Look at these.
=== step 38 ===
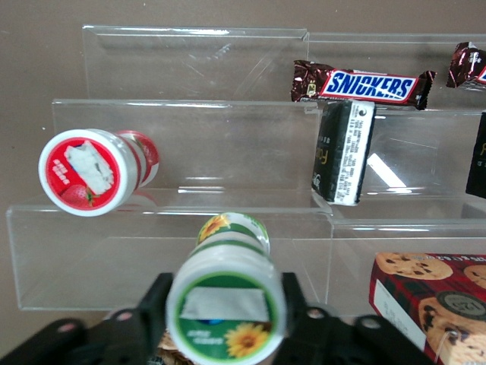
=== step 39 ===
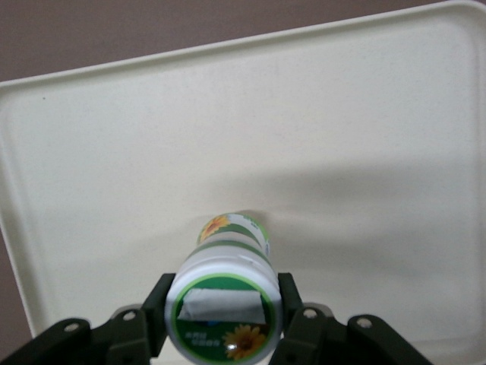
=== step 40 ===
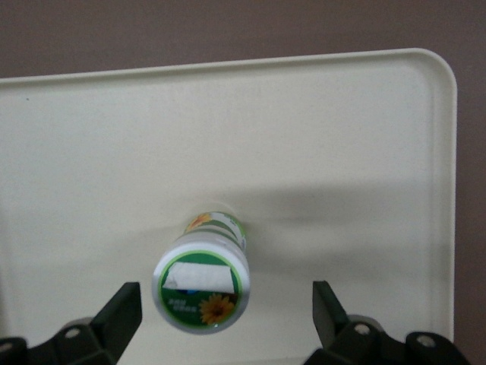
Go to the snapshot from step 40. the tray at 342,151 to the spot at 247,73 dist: 97 mm
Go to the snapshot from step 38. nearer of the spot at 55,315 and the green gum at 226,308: the green gum at 226,308
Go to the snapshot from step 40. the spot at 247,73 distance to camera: 226 mm
